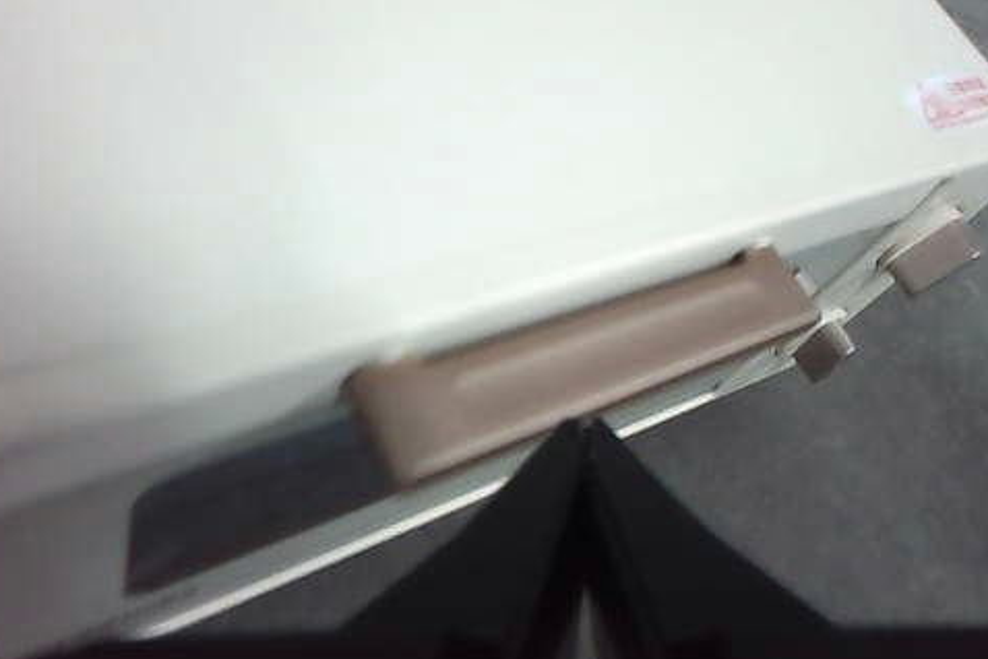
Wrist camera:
Along the tool axis, the beige handle at x=579, y=352 sits beyond the tool tip by 10.2 centimetres.
